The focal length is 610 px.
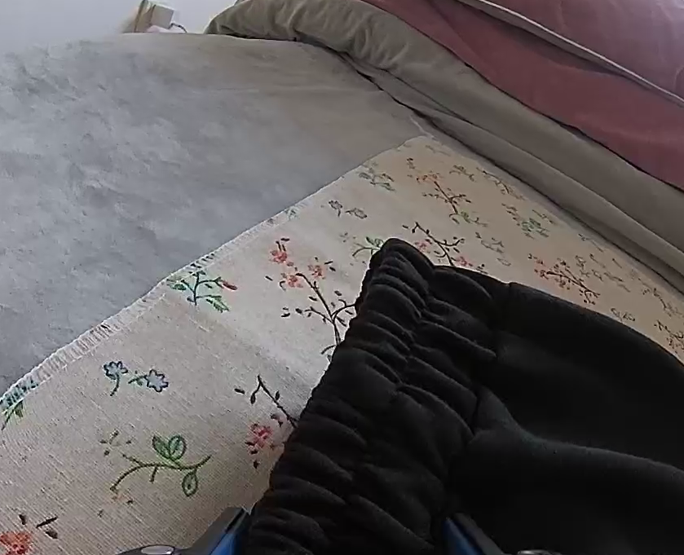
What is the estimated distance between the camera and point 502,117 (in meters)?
0.61

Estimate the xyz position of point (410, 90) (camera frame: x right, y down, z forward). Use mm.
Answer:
(74, -211, 654)

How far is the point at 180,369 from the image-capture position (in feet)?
0.67

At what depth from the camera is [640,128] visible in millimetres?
574

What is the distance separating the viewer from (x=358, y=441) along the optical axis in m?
0.14

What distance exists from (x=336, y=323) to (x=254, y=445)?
0.09 meters

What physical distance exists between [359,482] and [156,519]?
0.06 metres

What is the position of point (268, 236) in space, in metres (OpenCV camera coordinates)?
(-0.036, -0.021, 0.301)

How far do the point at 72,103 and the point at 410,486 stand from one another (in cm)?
30.1

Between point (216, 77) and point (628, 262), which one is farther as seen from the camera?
point (628, 262)

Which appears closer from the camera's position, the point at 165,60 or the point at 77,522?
the point at 77,522

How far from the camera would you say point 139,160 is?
0.31 meters

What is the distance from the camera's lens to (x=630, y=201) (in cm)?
57.2

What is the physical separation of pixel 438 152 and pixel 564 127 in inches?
7.22

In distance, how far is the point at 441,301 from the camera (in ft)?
0.62

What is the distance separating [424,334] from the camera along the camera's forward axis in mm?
176

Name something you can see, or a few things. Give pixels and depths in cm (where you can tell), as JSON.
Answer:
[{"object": "floral sheet", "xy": [169, 402], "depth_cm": 19.1}, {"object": "grey blanket", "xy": [528, 156], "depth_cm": 60.3}, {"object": "gathered waistband", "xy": [390, 353]}]

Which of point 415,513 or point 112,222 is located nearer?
point 415,513
